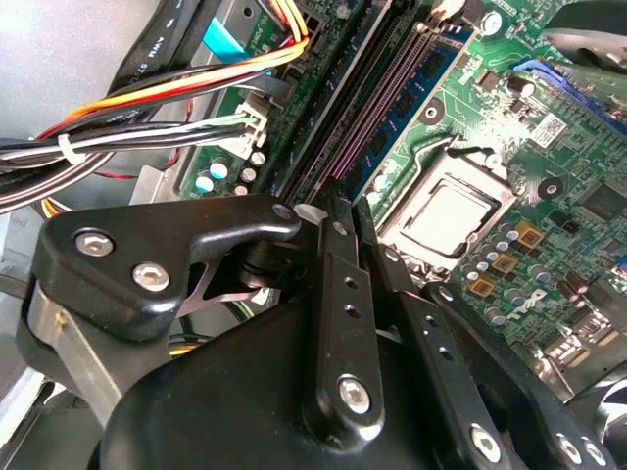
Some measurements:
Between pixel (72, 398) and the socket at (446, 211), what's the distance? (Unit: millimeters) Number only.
194
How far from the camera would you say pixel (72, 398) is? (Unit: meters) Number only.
0.175
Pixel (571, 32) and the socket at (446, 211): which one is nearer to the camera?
pixel (571, 32)
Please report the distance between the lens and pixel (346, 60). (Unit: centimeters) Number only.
13.7
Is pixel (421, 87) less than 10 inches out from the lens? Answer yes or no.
yes
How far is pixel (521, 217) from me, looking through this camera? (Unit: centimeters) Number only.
19.2
